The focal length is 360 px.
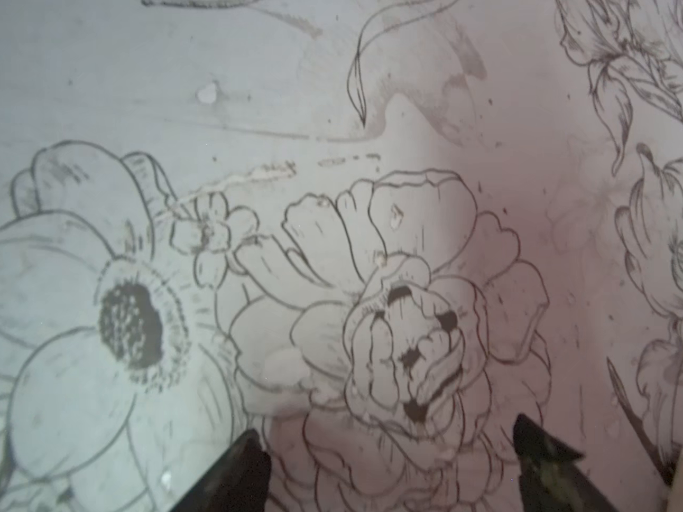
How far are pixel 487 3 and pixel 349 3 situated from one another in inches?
2.05

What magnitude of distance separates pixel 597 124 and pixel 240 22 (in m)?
0.13

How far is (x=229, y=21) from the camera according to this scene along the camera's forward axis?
114 millimetres

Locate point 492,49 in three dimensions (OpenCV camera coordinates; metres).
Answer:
(0.056, -0.071, 0.123)

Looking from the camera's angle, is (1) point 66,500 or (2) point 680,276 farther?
(2) point 680,276

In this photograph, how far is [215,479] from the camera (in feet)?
0.27

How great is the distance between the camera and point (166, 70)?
112mm

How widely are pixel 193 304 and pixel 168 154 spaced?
41 millimetres

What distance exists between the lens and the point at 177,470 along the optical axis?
0.350 feet

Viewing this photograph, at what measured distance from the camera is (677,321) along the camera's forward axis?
12.5cm

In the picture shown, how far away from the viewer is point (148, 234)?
0.11m

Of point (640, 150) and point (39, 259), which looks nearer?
point (39, 259)

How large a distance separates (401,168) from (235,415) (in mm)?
87

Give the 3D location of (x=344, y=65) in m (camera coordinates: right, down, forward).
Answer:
(0.002, -0.059, 0.117)

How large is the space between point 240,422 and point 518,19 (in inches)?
6.33

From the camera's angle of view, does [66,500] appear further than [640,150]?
No

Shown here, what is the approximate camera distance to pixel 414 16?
0.12 m

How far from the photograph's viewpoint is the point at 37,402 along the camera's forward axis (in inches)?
4.13

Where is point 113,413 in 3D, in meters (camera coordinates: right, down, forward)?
(-0.060, 0.039, 0.106)

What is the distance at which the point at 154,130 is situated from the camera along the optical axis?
0.364 ft

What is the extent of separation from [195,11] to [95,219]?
0.06 m
